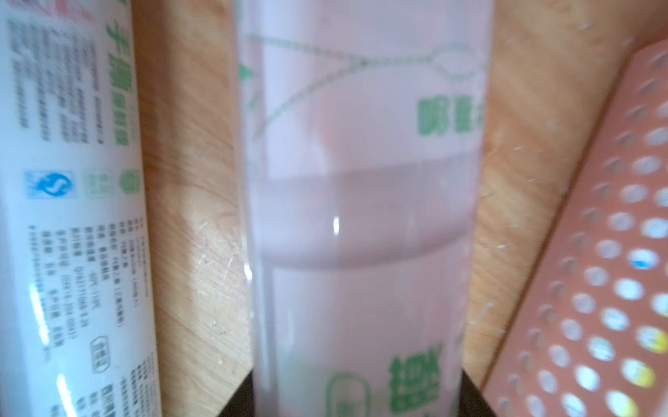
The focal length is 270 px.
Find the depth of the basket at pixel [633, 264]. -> 12.0 centimetres.
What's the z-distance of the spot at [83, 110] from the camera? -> 9.8 centimetres.
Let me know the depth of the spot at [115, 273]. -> 11.2 centimetres.
